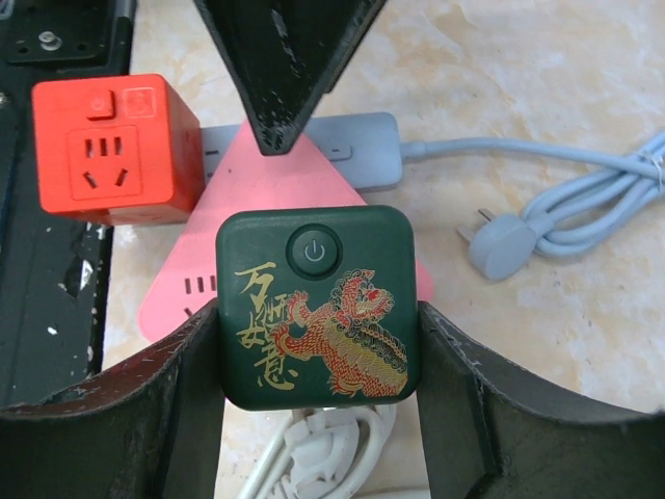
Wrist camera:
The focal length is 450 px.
Compute the depth of the point at <159, 79> in camera coordinates. (Unit: mm) Just the number.

200

How far are the point at <57, 299> and the point at <159, 79> from each other (mm)? Just the number.

146

depth of the point at <57, 299>
(Unit: mm) Just the number.

259

